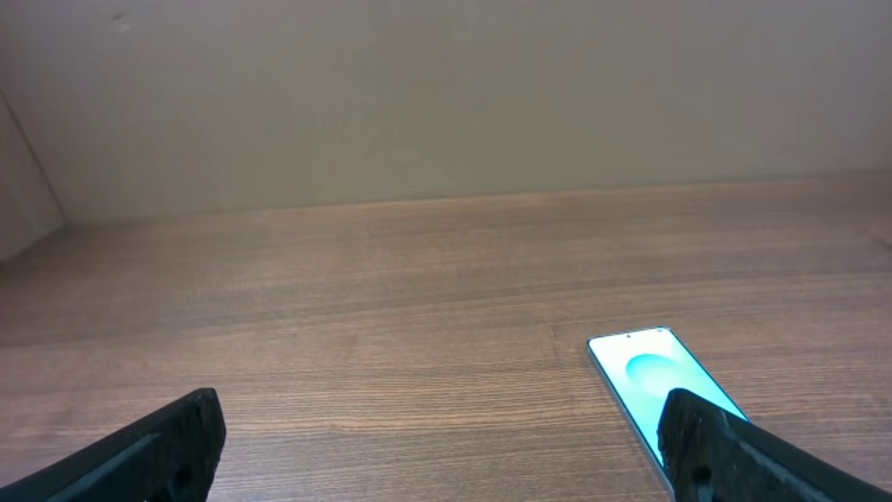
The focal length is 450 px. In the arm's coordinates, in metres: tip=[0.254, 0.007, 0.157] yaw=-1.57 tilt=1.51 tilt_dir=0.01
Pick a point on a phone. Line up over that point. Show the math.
Phone: at (648, 384)
Spot straight below the gripper: below the image
Error right in the image ≈ 0.130 m
Error up in the image ≈ 0.158 m
Image right, in the arm's axes = (cos(yaw), sin(yaw)) = (cos(-1.57), sin(-1.57)) = (0.001, -1.000)
Image up, in the arm's axes = (-sin(yaw), cos(yaw)) = (1.000, 0.001)
Move = error right * image right + error up * image up = 0.130 * (0.001, -1.000) + 0.158 * (1.000, 0.001) = (0.158, -0.130) m
New position = tip + move = (0.254, 0.007) + (0.158, -0.130) = (0.412, -0.123) m
Distance to move = sqrt(0.158^2 + (-0.130)^2) = 0.205 m
Lined up before the move (within 0.02 m)? 0.205 >= 0.02, so no
